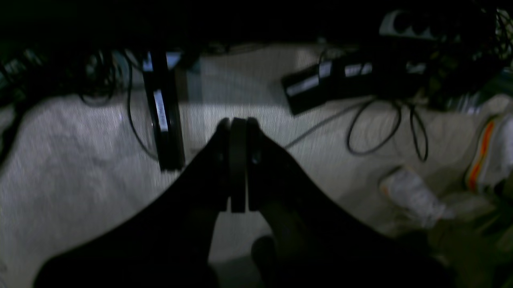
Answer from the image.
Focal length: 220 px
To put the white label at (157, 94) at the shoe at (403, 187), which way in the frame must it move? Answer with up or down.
down
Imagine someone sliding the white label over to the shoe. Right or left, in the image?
right
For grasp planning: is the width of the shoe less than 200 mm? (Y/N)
Y.
